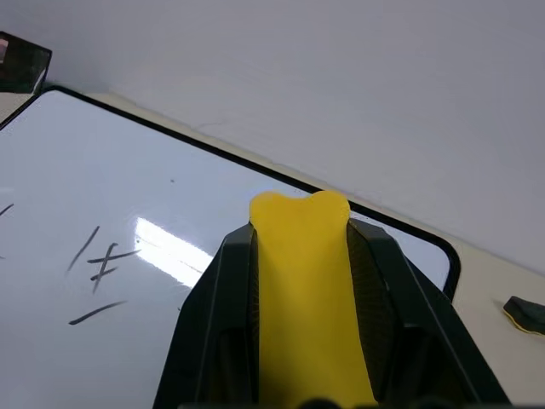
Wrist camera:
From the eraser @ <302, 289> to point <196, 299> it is 3.3 cm.
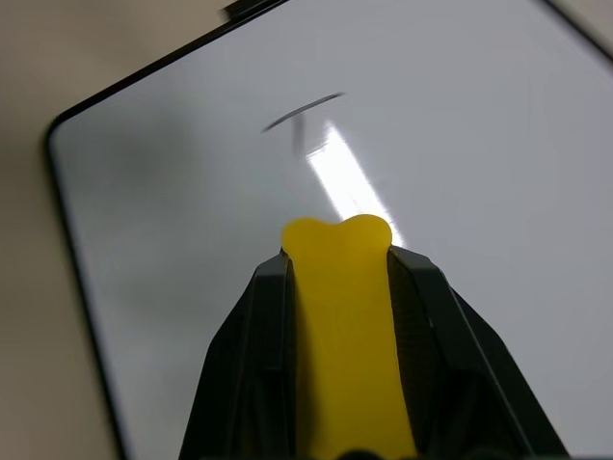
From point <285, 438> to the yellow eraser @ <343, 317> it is 3.0 cm.
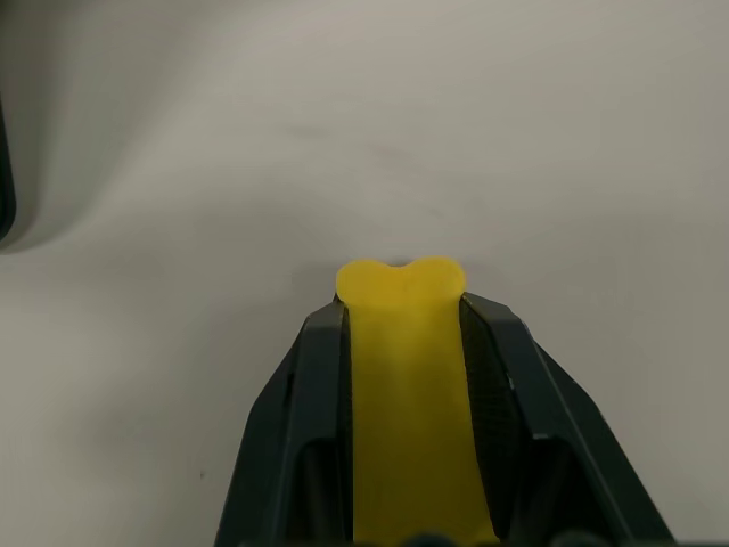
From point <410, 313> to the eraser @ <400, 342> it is 0.7 cm.
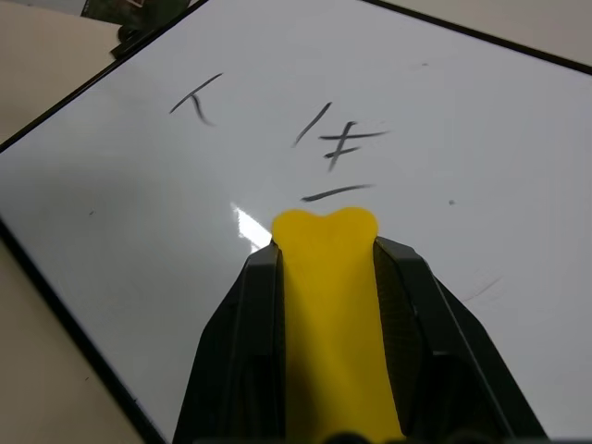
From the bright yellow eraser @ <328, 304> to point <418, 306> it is 2.9 cm.
